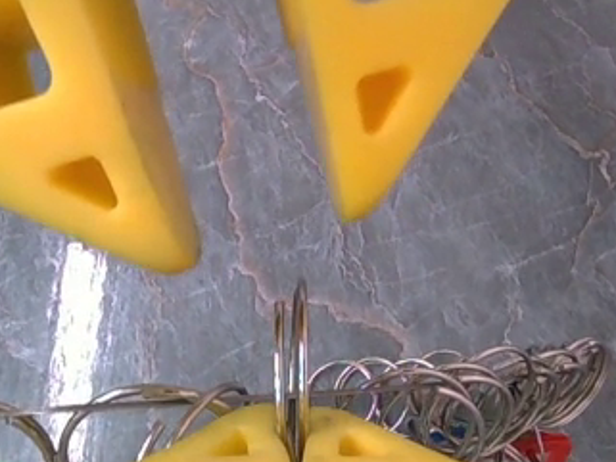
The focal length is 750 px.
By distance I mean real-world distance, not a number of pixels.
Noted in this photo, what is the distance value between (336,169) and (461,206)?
0.188 metres

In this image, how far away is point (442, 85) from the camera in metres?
0.069

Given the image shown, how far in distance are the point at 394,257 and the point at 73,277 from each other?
10.8 cm

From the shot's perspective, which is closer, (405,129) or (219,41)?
(405,129)

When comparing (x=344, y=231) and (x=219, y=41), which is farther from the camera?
(x=219, y=41)

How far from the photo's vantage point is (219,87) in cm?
28.2

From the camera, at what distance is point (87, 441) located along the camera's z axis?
232 millimetres

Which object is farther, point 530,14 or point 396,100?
point 530,14

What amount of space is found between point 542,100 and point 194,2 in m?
0.143

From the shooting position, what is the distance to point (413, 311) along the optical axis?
24.0 cm

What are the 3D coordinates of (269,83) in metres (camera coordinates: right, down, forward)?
(-0.015, -0.056, 0.281)

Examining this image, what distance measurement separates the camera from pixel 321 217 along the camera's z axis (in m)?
0.256

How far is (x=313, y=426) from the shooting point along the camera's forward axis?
0.086 metres

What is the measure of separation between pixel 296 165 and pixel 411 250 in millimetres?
51

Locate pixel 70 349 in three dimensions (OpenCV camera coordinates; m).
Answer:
(-0.077, 0.038, 0.245)

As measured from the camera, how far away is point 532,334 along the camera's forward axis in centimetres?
23.4

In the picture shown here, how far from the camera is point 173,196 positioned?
0.079 metres
